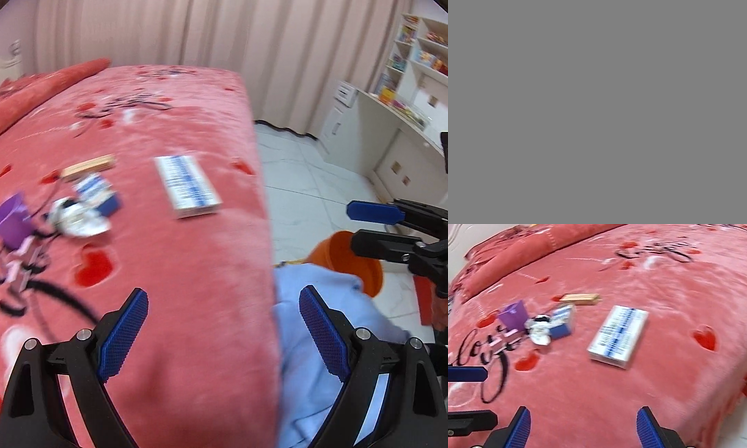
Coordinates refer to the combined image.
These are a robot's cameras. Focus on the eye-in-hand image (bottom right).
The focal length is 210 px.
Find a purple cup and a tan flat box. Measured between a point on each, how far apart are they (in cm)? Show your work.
Purple cup: pixel (513, 315), depth ≈ 41.9 cm
Tan flat box: pixel (580, 298), depth ≈ 43.7 cm
Offset across the image ≈ 14.6 cm
Depth offset = 43.7 - 41.9 = 1.8 cm
Straight-line distance = sqrt(offset across the image^2 + depth offset^2) = sqrt(14.6^2 + 1.8^2) = 14.7 cm
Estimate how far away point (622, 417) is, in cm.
24.7
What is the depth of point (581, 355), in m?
0.322
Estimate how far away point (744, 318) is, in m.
0.296
